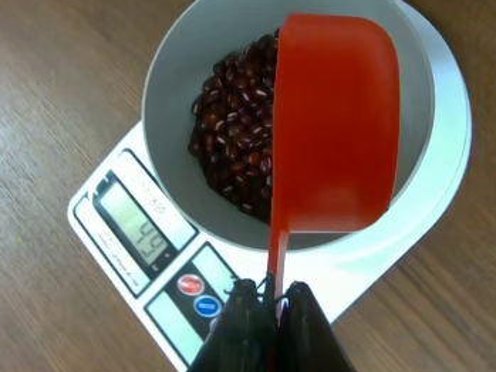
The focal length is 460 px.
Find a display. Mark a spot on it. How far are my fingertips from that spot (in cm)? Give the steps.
Where the fingertips would meet: pixel (279, 304), depth ≈ 9.5 cm
Display: pixel (149, 243), depth ≈ 25.8 cm
Forward = object depth - fingertip depth = 25.8 - 9.5 = 16.3 cm
Right of the fingertips ≈ -7.3 cm
Down from the fingertips ≈ 2.6 cm
Total distance = sqrt(forward^2 + right^2 + down^2) = sqrt(16.3^2 + (-7.3)^2 + 2.6^2) = 18.0 cm
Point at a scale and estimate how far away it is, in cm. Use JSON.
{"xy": [172, 266], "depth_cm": 25.3}
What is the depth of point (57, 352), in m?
0.280
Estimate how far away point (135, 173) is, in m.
0.265
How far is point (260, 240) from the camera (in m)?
0.187
